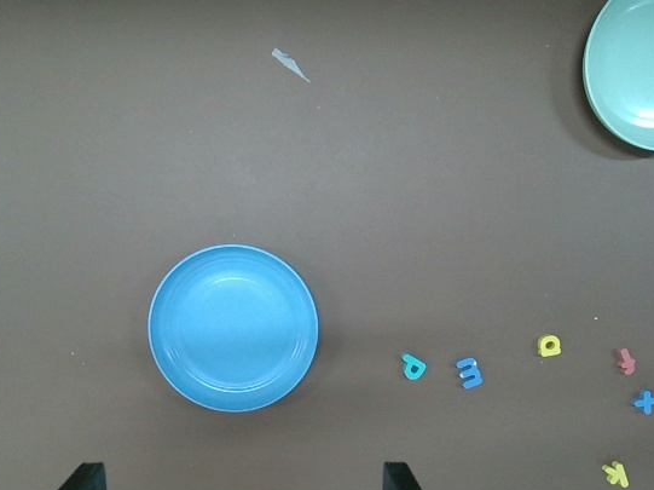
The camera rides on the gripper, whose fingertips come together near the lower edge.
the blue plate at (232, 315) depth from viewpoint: 563 mm
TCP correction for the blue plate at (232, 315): 42 mm to the left / 4 mm up
